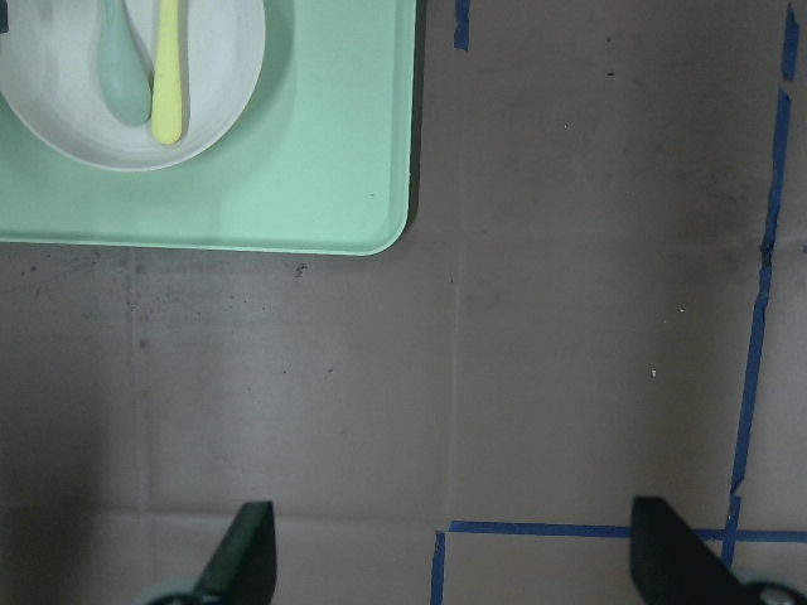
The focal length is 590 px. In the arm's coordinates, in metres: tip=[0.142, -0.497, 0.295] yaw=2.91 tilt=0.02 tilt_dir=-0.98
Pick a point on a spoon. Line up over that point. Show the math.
Spoon: pixel (121, 69)
Where the gripper would land: (429, 344)
Gap right in the image ≈ -0.217 m
Gap up in the image ≈ 0.204 m
Image right, in the arm's axes = (cos(yaw), sin(yaw)) = (cos(2.91), sin(2.91)) = (-0.973, 0.230)
Image up, in the arm's axes = (-sin(yaw), cos(yaw)) = (-0.230, -0.973)
Move = gap right · image right + gap up · image up = -0.217 · (-0.973, 0.230) + 0.204 · (-0.230, -0.973) = (0.164, -0.248) m
Goal = tip + move = (0.142, -0.497) + (0.164, -0.248) = (0.306, -0.745) m
Length of the move = √(0.164² + (-0.248)²) = 0.297 m
Lined up to begin with (within 0.02 m)? 0.297 ≥ 0.02, so no
